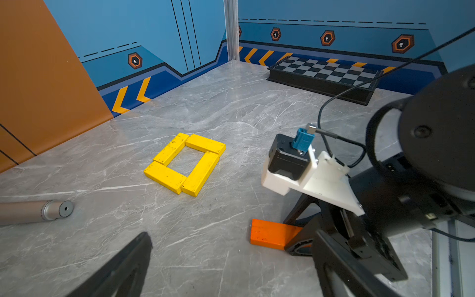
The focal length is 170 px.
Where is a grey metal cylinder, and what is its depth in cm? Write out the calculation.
Pixel: (40, 214)
Endpoints: (35, 201), (37, 221)
Apparent size = sqrt((37 - 35)^2 + (221 - 201)^2) = 20 px
True size: about 3.1 cm
Distance = focal length * true size / apparent size = 170 * 3.1 / 20 = 26.4 cm
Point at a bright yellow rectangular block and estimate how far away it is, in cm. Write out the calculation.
Pixel: (198, 176)
Endpoints: (187, 193), (213, 152)
Apparent size = sqrt((213 - 187)^2 + (193 - 152)^2) = 49 px
True size: about 9.2 cm
Distance = focal length * true size / apparent size = 170 * 9.2 / 49 = 31.9 cm
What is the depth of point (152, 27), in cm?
53.8
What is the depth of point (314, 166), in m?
0.141
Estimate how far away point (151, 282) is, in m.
0.213
